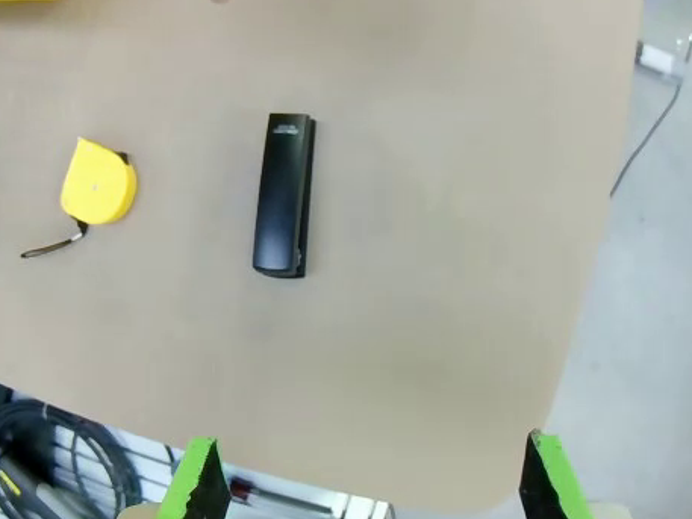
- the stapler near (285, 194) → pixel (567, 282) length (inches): 8.8
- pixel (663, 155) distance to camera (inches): 49.8
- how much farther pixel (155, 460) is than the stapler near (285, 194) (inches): 8.7
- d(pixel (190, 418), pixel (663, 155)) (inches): 52.7
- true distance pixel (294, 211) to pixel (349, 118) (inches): 3.5
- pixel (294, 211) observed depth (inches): 14.4
